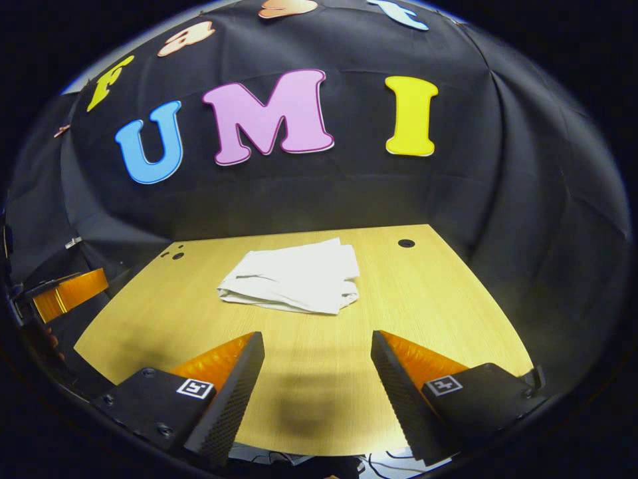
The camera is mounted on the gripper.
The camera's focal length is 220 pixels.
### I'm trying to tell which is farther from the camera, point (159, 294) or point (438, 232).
Between point (438, 232) and point (159, 294), the one that lies farther from the camera is point (438, 232).

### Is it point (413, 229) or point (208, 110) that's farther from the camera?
Measured from the camera, the farther of point (413, 229) and point (208, 110) is point (413, 229).

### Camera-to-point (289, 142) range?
Point (289, 142) has a depth from the camera of 53.9 centimetres.

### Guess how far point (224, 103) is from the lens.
From the look of it, point (224, 103) is 43.2 centimetres from the camera.

